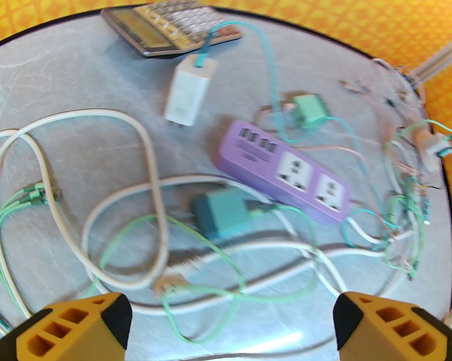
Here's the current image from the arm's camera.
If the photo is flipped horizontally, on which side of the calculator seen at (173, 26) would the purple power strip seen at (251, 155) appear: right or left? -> left
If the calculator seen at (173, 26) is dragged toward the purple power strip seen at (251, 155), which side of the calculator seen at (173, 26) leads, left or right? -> right
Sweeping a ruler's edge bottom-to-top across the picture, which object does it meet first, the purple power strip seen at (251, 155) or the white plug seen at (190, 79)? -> the purple power strip
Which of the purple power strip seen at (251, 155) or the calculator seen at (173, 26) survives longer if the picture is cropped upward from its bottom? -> the calculator
